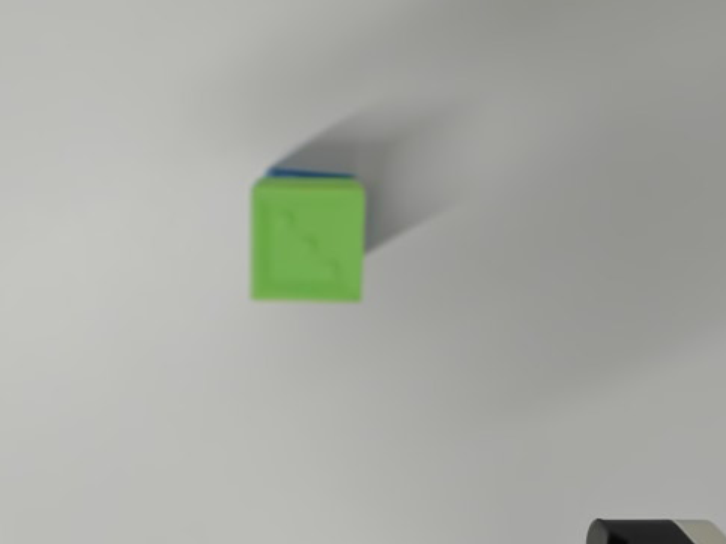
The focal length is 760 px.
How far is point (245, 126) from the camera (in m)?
0.445
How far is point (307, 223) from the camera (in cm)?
35.6
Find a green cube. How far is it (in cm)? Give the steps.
Location: (308, 218)
Opposite edges: (253, 239), (363, 239)
Size in the image = 363 − 253 = 110 px
Physical size ≈ 5.2 cm
Depth = focal length × physical size ÷ size in the image = 760 × 5.2 ÷ 110 = 35.9 cm
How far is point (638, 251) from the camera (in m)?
0.464
